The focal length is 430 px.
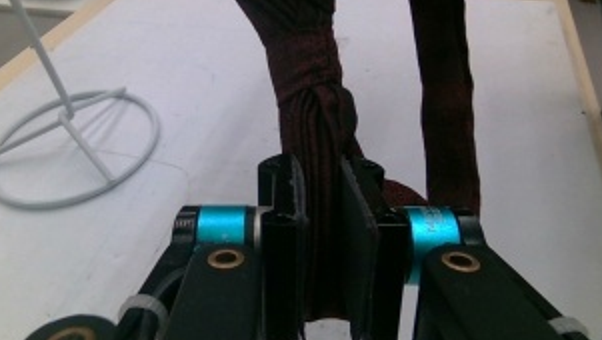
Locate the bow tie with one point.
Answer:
(311, 111)

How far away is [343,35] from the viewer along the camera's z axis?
443 millimetres

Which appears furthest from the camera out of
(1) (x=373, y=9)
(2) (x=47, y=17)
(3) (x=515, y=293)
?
(2) (x=47, y=17)

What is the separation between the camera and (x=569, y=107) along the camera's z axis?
1.161ft

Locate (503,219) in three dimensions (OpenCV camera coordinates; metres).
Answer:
(0.124, 0.030, 0.276)

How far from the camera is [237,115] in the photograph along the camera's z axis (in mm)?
355

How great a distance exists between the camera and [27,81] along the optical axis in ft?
1.325

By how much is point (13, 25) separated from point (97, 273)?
2.278 meters

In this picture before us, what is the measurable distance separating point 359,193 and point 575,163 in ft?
0.933

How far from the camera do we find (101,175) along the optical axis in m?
0.311

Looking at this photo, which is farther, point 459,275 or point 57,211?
point 57,211

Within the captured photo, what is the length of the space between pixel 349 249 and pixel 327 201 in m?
0.013

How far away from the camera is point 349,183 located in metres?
0.091

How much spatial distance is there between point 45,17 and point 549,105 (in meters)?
2.265

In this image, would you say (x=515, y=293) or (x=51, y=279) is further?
(x=51, y=279)

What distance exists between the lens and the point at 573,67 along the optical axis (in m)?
0.393

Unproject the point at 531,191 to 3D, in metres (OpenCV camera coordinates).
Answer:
(0.150, 0.014, 0.293)

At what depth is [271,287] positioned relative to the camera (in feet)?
0.258
